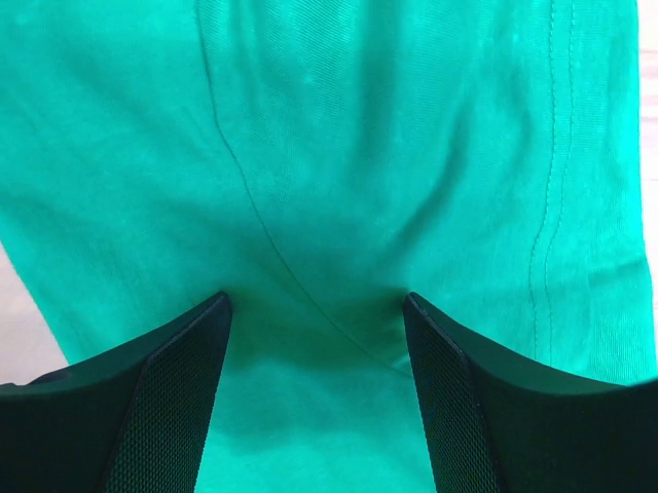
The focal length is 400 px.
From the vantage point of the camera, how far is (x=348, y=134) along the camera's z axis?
133 mm

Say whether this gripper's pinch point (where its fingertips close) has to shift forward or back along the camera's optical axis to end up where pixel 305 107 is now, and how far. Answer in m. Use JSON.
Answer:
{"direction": "back", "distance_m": 0.019}

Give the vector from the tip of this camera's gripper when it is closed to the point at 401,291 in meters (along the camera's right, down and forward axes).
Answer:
(0.032, -0.004, 0.001)

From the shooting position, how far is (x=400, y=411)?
16.3 cm

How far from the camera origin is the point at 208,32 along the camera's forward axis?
12.2 centimetres

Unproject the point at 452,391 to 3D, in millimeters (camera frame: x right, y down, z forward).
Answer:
(28, 32, 92)

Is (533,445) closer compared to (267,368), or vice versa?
(533,445)

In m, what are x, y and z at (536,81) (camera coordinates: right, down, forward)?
(0.070, -0.058, 0.136)

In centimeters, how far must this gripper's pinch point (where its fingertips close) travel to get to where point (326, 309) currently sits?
0.5

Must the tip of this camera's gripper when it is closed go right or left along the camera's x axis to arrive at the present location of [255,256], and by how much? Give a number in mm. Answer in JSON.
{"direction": "left", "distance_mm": 20}

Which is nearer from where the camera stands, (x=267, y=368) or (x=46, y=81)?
(x=46, y=81)

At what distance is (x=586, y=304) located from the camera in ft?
0.53

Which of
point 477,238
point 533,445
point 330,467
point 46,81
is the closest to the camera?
point 533,445

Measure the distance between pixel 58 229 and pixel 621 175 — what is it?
0.20 meters

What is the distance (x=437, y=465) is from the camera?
0.11m

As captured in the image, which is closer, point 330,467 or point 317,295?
point 317,295

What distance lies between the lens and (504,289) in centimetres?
15.5

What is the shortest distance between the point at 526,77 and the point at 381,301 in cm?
9.2

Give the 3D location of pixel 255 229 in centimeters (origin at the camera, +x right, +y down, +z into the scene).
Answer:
(-2.6, -0.8, 13.9)

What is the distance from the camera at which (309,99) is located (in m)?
0.13

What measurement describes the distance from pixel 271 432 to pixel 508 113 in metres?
0.15

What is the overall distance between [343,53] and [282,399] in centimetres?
12.7

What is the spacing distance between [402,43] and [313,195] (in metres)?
0.06

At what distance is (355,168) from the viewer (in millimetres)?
136

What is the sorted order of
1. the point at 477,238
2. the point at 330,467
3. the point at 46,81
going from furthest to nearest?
the point at 330,467
the point at 477,238
the point at 46,81

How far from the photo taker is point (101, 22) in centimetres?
11.8

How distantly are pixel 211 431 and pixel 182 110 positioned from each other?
4.76 inches
